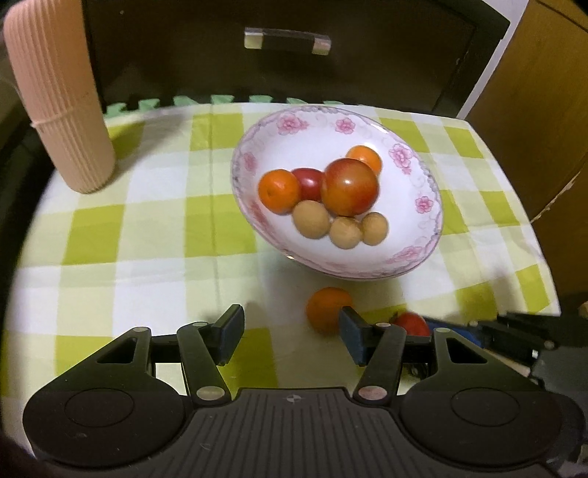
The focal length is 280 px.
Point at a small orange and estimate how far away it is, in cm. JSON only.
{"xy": [278, 188], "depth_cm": 19.1}
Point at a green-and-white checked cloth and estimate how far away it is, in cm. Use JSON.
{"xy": [160, 251], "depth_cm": 18.8}
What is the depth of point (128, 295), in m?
0.17
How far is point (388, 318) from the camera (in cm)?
19.6
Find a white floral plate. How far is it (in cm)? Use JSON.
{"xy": [305, 136], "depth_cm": 24.9}
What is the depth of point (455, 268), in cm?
22.7
